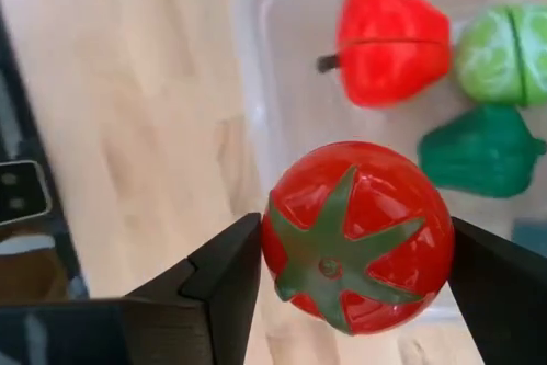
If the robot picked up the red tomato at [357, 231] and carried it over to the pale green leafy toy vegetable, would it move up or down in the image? Up.
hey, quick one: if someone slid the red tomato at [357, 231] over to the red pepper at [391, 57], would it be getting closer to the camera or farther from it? Farther.
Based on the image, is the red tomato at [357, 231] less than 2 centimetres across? Nope.
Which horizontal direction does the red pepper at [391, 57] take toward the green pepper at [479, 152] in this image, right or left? Right.
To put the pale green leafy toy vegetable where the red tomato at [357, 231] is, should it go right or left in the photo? Left.
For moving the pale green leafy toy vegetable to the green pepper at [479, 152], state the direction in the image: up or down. Down.
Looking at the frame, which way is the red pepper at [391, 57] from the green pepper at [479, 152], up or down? Up.
